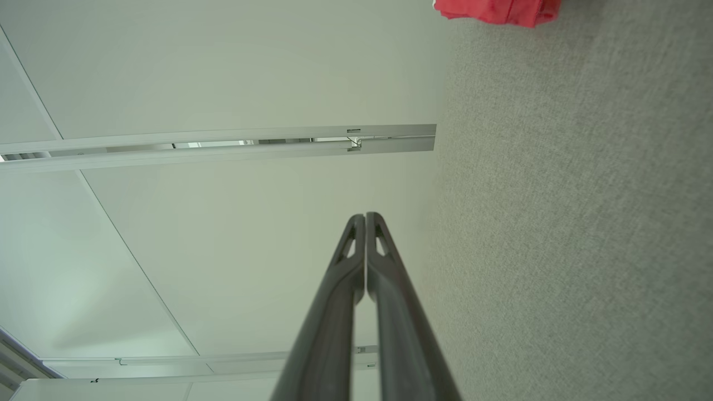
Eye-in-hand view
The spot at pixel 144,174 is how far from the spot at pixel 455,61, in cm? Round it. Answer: approx. 84 cm
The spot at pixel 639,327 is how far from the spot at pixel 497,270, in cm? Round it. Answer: approx. 11 cm
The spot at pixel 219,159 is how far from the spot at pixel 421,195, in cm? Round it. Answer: approx. 58 cm
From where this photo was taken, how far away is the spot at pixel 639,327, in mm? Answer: approx. 123 mm
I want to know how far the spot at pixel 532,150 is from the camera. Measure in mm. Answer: approx. 188 mm
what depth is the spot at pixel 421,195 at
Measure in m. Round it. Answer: approx. 0.83 m
